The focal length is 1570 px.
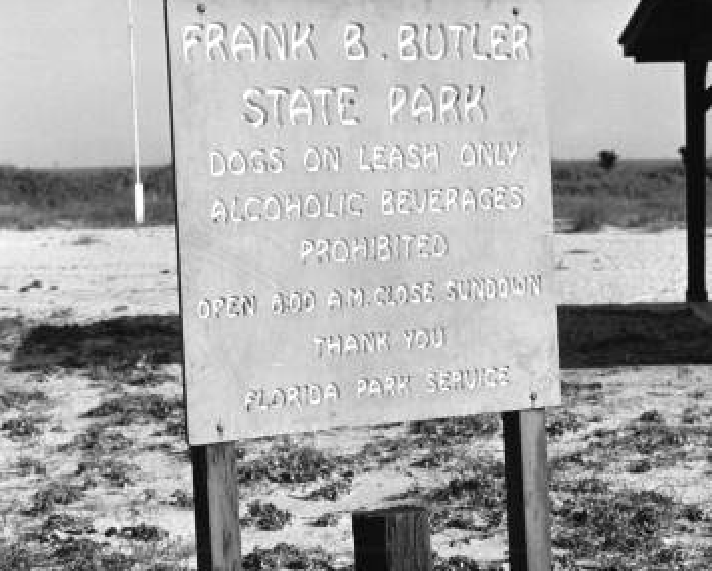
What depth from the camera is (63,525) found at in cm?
720

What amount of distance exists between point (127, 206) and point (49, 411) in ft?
119

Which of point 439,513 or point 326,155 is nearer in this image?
point 326,155

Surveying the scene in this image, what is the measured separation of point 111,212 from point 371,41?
39.6 m

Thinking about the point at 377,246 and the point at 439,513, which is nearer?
the point at 377,246

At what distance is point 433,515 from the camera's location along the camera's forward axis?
7248 millimetres

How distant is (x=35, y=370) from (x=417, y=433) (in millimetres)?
4630

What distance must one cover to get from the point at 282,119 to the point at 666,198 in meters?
43.3

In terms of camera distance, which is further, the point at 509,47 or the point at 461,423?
the point at 461,423

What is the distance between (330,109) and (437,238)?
0.55m

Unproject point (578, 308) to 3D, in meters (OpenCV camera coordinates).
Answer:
(2.34, 0.24, 16.48)

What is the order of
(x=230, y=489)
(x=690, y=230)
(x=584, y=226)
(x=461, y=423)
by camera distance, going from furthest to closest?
(x=584, y=226), (x=690, y=230), (x=461, y=423), (x=230, y=489)

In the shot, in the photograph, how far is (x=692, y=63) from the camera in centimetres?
1511

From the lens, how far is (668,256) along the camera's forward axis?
2364 centimetres

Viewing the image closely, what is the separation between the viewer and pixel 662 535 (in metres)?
6.69

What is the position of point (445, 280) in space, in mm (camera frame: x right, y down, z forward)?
(289, -16, 5052)

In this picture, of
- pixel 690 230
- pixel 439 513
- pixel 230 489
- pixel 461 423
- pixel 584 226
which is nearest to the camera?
pixel 230 489

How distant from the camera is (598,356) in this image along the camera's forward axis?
1260cm

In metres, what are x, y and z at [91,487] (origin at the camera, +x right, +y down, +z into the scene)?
(-1.38, 1.05, 8.15)

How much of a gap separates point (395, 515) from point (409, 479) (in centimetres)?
343

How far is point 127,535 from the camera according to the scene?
700 cm

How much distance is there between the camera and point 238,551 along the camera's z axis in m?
4.68

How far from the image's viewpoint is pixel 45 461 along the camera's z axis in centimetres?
896
